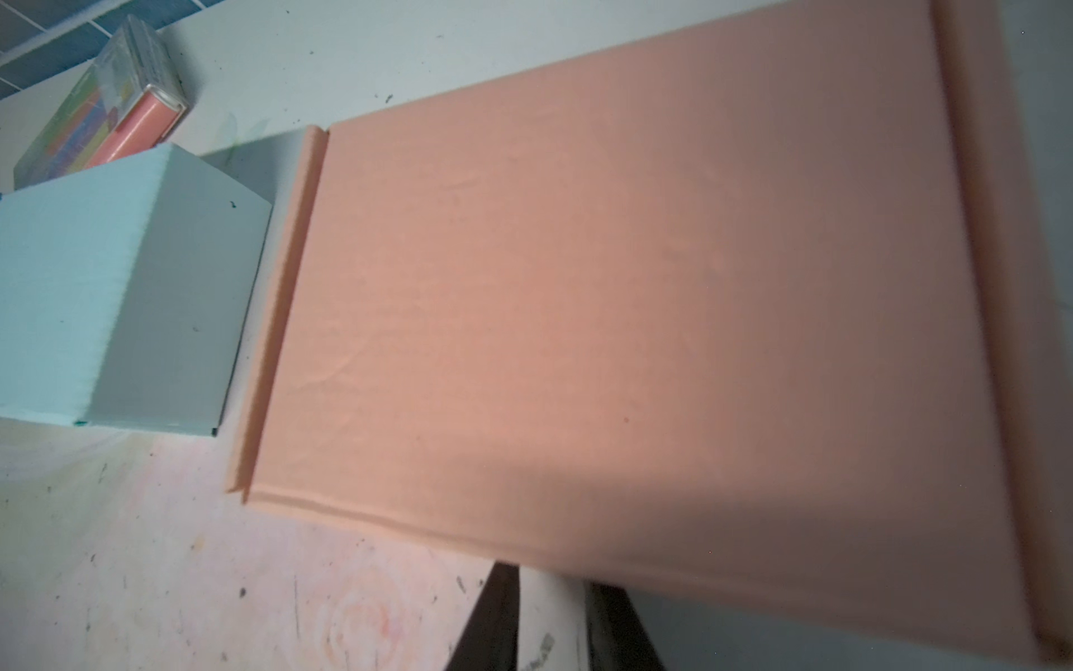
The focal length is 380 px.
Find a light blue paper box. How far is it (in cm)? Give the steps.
Pixel: (132, 243)
Edge pixels: (119, 426), (139, 154)
Size in the image = √((139 - 119)² + (426 - 154)²) = 273 px
Actual size ≈ 10.2 cm
Depth = focal length × actual size / size in the image = 380 × 10.2 / 273 = 14.2 cm
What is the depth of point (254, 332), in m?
0.169
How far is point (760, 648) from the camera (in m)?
0.088
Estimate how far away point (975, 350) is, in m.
0.058
